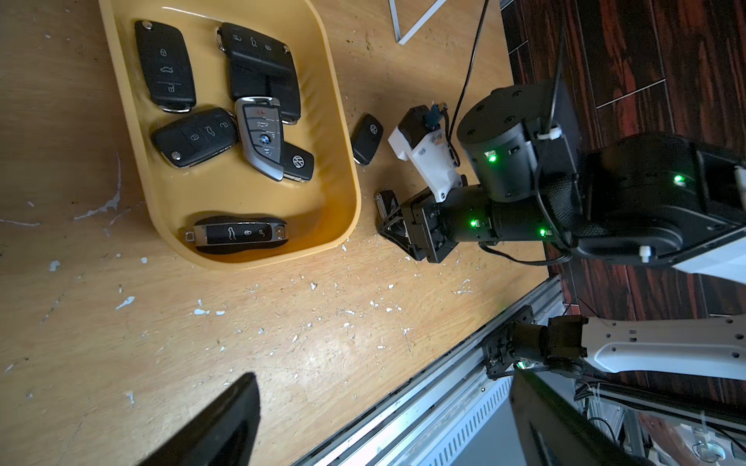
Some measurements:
If I tell the robot to shift its gripper leftward in the camera frame, will that help it reach the glossy black car key at [221, 233]?
Answer:
Yes.
Hand placement for shoving the chrome-trimmed car key at [257, 110] away from the gripper: right or left side of it, from the camera's view?
Answer:
Right.
Would nudging the glossy black car key at [221, 233] a little to the right in the camera's view make the gap between the glossy black car key at [221, 233] and the gripper smaller or larger?
Answer:
Smaller.
